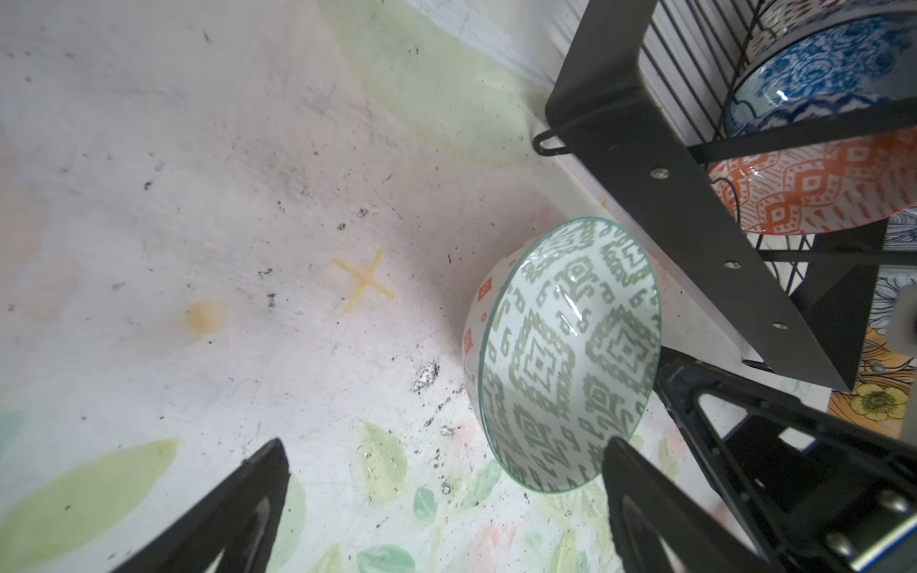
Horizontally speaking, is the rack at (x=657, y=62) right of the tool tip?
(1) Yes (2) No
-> 1
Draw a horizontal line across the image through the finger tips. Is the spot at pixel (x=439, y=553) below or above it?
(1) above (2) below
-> 2
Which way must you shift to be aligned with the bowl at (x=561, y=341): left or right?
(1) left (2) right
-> 2
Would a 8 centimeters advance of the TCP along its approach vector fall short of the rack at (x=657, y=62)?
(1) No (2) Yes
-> 2
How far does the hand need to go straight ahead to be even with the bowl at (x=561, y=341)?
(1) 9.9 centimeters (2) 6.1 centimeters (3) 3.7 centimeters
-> 1
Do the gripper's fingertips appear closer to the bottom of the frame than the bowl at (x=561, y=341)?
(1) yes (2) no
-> 1
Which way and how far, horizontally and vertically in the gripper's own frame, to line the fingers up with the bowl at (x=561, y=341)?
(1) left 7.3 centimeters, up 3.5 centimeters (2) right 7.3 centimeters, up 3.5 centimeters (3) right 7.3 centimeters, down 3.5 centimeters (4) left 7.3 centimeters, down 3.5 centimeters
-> 3
